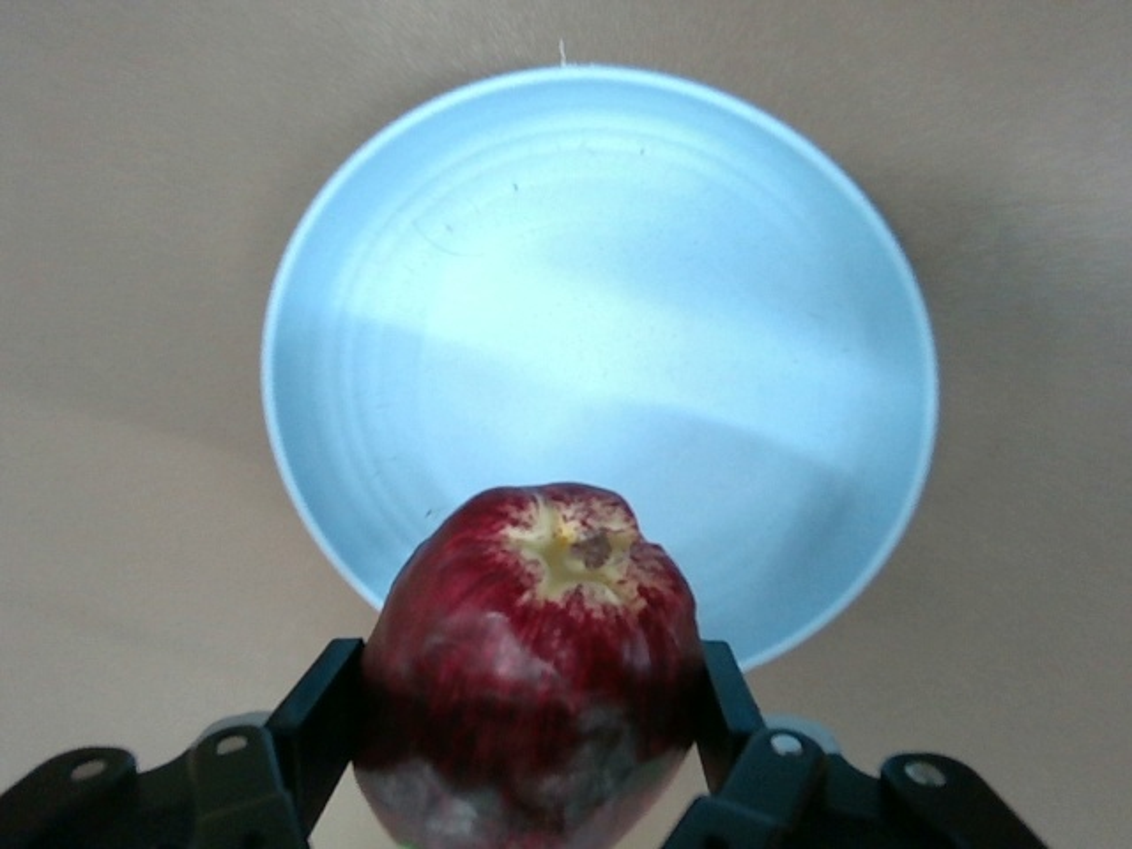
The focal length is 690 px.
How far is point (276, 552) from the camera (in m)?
0.270
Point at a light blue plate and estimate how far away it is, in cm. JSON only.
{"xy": [595, 275], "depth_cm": 20.6}
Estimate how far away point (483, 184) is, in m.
0.197
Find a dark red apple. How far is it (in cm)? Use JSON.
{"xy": [533, 662], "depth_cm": 11.2}
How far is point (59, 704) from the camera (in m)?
0.320
